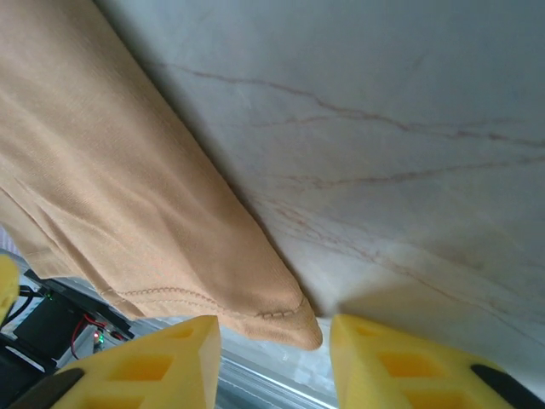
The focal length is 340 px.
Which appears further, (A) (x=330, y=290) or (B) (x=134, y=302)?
(B) (x=134, y=302)

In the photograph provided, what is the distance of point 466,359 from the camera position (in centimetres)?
6.5

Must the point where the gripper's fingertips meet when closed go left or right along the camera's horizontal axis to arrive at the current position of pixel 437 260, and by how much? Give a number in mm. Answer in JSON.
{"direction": "right", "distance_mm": 28}

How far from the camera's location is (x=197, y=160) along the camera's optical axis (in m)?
0.065

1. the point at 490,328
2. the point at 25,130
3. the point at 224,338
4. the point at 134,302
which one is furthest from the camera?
the point at 224,338

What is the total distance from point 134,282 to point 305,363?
80mm

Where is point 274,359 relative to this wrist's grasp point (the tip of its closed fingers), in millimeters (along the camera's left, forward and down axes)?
(-1, 70, 40)

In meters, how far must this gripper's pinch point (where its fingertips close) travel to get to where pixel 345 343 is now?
0.023

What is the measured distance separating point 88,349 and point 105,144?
0.462 metres

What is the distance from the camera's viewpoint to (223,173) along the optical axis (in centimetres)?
6.8

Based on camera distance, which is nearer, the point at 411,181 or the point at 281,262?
the point at 411,181

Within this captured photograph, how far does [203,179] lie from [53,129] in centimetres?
4.0

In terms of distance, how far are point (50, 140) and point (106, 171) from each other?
0.018 metres

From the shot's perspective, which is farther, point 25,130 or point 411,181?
point 25,130

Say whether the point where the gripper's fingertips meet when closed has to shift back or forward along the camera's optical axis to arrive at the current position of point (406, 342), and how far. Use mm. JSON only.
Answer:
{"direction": "back", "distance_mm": 21}

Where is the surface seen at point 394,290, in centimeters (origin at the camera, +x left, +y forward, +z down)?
(-2.7, 7.1, 1.8)

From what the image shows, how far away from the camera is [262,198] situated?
69 mm

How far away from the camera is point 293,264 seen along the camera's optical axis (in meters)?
0.085

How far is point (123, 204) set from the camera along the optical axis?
0.086 meters

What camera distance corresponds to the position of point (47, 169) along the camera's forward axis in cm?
9.8

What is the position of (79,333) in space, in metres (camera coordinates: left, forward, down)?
(0.232, 0.407, 0.157)

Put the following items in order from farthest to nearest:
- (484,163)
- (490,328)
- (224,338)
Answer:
1. (224,338)
2. (490,328)
3. (484,163)

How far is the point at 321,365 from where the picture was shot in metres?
0.135

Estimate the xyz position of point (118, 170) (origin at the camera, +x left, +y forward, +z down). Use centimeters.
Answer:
(3.4, 7.6, -0.8)

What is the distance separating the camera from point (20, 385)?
1.131 feet

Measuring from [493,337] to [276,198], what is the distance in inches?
2.06
